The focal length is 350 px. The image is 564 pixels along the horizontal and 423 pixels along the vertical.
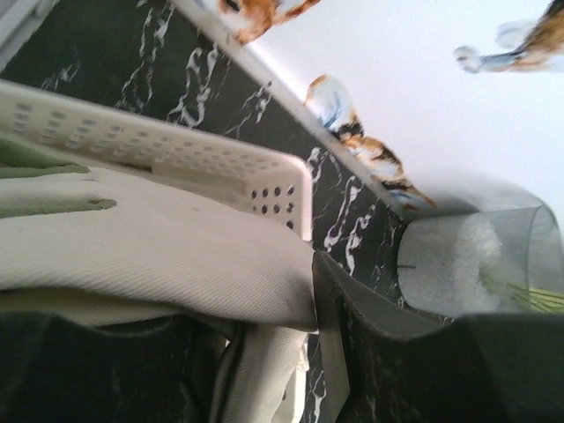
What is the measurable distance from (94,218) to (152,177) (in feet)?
0.598

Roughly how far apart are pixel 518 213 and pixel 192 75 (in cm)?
39.9

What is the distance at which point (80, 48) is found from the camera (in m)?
0.252

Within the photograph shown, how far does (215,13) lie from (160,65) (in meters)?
0.097

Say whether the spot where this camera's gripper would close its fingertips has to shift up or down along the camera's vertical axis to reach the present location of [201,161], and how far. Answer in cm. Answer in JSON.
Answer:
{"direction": "up", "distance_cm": 5.9}

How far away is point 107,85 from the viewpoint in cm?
26.2

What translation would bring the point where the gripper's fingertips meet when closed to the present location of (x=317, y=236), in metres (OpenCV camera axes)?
(0.050, 0.007, 0.252)

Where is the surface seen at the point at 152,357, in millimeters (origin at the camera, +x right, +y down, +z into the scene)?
(-19, 22, 53)

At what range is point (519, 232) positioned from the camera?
1.273ft

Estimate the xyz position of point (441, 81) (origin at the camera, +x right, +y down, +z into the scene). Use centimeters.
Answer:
(15.8, -12.6, 32.5)

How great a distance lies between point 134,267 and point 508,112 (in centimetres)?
37.2

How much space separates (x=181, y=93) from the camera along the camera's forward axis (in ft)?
0.987

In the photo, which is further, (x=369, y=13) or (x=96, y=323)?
(x=369, y=13)

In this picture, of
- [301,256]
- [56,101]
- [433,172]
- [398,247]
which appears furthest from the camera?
[398,247]

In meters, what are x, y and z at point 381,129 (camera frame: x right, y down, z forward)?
(0.127, -0.103, 0.414)

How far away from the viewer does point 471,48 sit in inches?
11.24

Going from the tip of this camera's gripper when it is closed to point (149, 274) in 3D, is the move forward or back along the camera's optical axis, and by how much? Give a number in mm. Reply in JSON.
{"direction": "back", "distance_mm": 62}

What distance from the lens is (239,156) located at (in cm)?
25.5

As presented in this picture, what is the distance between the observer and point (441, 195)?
49.4 cm

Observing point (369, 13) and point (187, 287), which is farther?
point (369, 13)

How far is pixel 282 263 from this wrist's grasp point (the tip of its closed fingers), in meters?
0.022

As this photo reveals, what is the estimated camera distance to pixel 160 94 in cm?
28.9

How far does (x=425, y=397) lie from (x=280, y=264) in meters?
0.086

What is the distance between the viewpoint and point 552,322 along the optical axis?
0.111 ft

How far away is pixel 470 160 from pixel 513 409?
442 mm

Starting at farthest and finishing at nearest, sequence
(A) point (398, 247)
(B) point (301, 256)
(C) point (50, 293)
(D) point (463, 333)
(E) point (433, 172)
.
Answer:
(A) point (398, 247), (E) point (433, 172), (B) point (301, 256), (C) point (50, 293), (D) point (463, 333)
